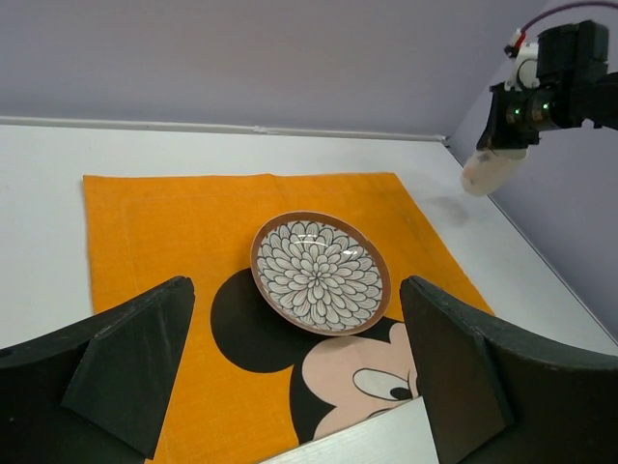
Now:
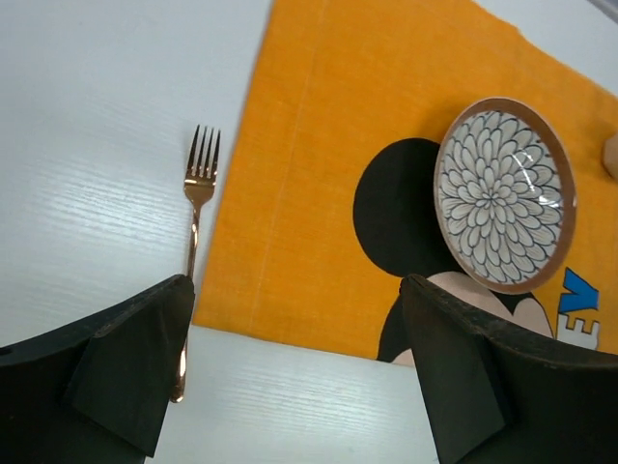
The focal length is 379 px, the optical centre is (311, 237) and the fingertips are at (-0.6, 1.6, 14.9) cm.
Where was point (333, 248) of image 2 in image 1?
[216, 381]
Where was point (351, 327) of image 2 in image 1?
[263, 431]
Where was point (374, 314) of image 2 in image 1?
[277, 410]
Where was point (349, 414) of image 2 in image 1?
out of view
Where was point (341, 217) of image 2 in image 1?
[210, 356]
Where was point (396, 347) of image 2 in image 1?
[310, 424]
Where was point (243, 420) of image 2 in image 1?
out of view
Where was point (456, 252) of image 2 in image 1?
[310, 327]
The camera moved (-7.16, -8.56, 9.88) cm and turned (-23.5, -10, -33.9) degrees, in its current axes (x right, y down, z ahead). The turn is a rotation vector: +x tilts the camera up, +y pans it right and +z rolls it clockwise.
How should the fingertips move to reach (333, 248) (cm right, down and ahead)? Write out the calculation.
Same point in image 1: (216, 381)
Lens distortion: small
With the camera's turn undone = (216, 381) rotated by (23.5, 10, 33.9) degrees = (268, 173)
Disparity in y = 173 - 248 = -75 px
Pixels from centre = 173 - 237 = -64 px
Depth = (focal length * move down - pixels from centre * move ahead) / disparity = (379 * (-8.56) - (-64) * 9.88) / (-75) = (-3244.24 - (-632.32)) / (-75) = -2611.92 / (-75) = 34.8 cm
Right of the camera = (x - centre x) * depth / focal length = (333 - 311) * 34.8 / 379 = 2.0 cm
Down from the camera = (y - centre y) * depth / focal length = (248 - 237) * 34.8 / 379 = 1.0 cm
From the fingertips = (right, down, depth) - fingertips = (2.0, 1.0, 34.8) - (-0.6, 1.6, 14.9) = (2.6, -0.6, 19.9) cm
Would closing now pinch that exact spot? no
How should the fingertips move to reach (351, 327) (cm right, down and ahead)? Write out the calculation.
Same point in image 1: (263, 431)
Lens distortion: small
With the camera's turn undone = (263, 431) rotated by (23.5, 10, 33.9) degrees = (282, 233)
Disparity in y = 233 - 327 = -94 px
Pixels from centre = 233 - 237 = -4 px
Depth = (focal length * move down - pixels from centre * move ahead) / disparity = (379 * (-8.56) - (-4) * 9.88) / (-94) = (-3244.24 - (-39.52)) / (-94) = -3204.72 / (-94) = 34.1 cm
Right of the camera = (x - centre x) * depth / focal length = (351 - 311) * 34.1 / 379 = 3.6 cm
Down from the camera = (y - centre y) * depth / focal length = (327 - 237) * 34.1 / 379 = 8.1 cm
From the fingertips = (right, down, depth) - fingertips = (3.6, 8.1, 34.1) - (-0.6, 1.6, 14.9) = (4.2, 6.5, 19.2) cm
Would closing now pinch that exact spot? no
